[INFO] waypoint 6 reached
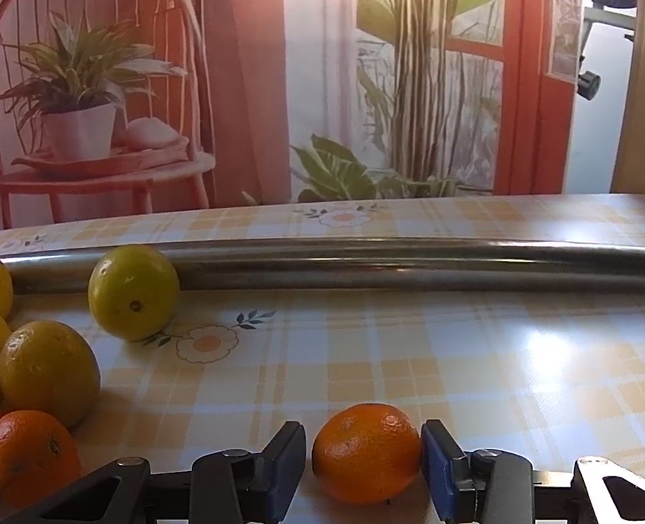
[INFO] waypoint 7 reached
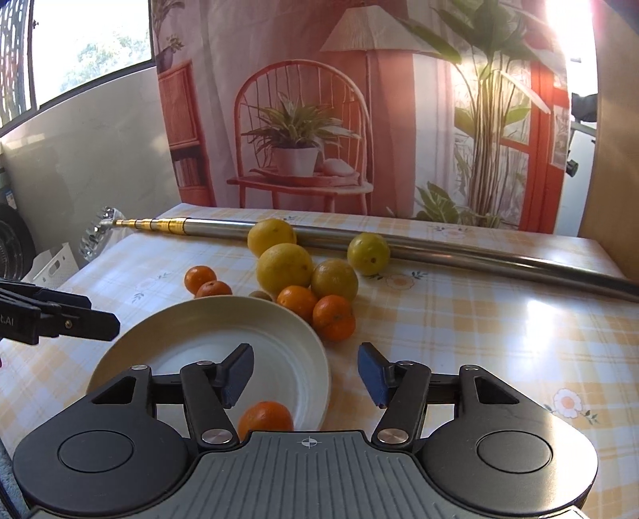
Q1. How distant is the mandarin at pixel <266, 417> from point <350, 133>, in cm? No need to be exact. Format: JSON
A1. {"value_cm": 70}

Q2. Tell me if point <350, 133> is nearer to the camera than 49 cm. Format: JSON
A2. {"value": false}

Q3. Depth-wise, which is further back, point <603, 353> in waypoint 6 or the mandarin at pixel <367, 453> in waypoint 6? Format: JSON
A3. {"value": "point <603, 353> in waypoint 6"}

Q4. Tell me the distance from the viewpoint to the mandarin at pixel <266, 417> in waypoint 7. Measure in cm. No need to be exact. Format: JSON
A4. {"value_cm": 16}

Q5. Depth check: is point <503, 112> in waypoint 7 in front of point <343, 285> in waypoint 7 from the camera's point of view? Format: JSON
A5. {"value": false}

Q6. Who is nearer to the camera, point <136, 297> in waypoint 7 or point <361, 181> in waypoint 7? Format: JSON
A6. {"value": "point <136, 297> in waypoint 7"}

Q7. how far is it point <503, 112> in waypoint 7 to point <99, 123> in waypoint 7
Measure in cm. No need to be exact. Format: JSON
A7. {"value_cm": 146}

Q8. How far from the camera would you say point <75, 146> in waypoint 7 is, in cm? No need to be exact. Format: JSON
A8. {"value_cm": 94}

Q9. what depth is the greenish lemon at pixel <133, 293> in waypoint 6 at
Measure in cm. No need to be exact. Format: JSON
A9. {"value_cm": 22}

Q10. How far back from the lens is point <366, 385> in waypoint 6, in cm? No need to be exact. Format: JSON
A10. {"value_cm": 20}

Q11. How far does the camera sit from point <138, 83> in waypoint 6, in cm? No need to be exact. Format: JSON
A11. {"value_cm": 62}

